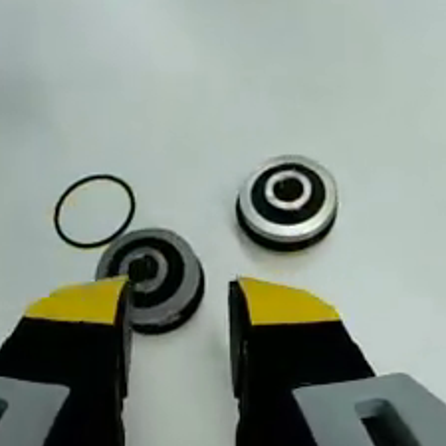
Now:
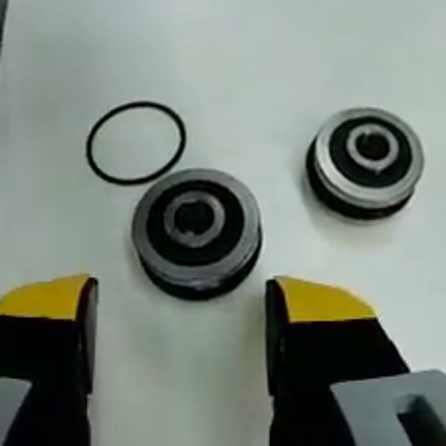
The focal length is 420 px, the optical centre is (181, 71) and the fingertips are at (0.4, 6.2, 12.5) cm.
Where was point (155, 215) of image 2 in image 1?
[112, 270]
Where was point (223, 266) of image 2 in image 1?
[169, 307]
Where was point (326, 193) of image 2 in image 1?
[254, 234]
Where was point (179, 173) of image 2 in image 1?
[130, 233]
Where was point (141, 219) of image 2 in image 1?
[102, 274]
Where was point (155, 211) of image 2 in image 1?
[112, 266]
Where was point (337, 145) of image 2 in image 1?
[258, 194]
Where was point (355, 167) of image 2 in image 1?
[274, 210]
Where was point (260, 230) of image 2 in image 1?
[202, 273]
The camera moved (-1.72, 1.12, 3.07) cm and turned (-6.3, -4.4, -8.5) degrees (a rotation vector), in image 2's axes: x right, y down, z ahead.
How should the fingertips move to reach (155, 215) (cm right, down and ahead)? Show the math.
In image 1: (112, 270)
Lens distortion: too large to triangulate
Estimated depth ≈ 13.2 cm
Right of the camera ≈ -0.9 cm
Down from the camera ≈ 4.7 cm
Offset = (right, down, depth) - fingertips = (-0.9, 4.7, 13.2) - (0.4, 6.2, 12.5) = (-1.3, -1.5, 0.7) cm
Would closing now pinch that exact spot? maybe
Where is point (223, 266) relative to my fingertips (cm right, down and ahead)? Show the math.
In image 1: (169, 307)
Lens distortion: too large to triangulate
Estimated depth ≈ 11.7 cm
Right of the camera ≈ 1.2 cm
Down from the camera ≈ 5.9 cm
Offset = (right, down, depth) - fingertips = (1.2, 5.9, 11.7) - (0.4, 6.2, 12.5) = (0.8, -0.3, -0.8) cm
Would closing now pinch that exact spot? yes
